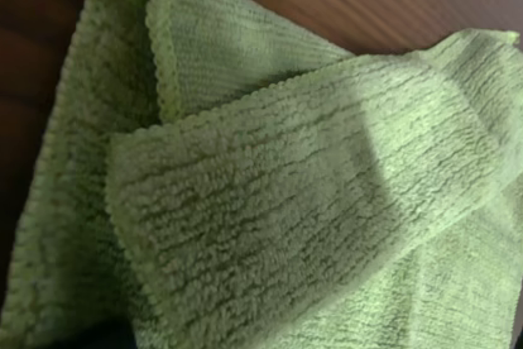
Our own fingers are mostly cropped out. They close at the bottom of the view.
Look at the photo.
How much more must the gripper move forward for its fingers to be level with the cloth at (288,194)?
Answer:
About 27mm, forward only.
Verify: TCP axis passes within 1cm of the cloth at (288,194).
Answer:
No.
